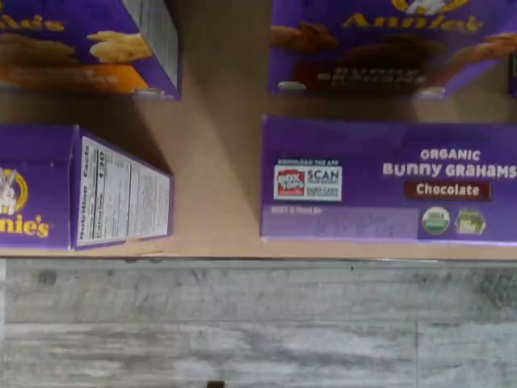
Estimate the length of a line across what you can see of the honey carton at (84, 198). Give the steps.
Physical span ≈ 4.5 cm
Endpoints: (84, 247), (86, 131)
Span in the image = √((86 - 84)² + (247 - 131)²) = 116 px
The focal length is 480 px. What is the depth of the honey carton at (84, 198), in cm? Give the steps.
Depth = focal length × physical span / span in the image = 480 × 4.5 / 116 = 18.6 cm
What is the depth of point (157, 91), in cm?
35.4
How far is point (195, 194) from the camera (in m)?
0.378
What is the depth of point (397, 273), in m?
0.446
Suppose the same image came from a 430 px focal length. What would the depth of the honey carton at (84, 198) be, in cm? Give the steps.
Depth = focal length × physical span / span in the image = 430 × 4.5 / 116 = 16.7 cm
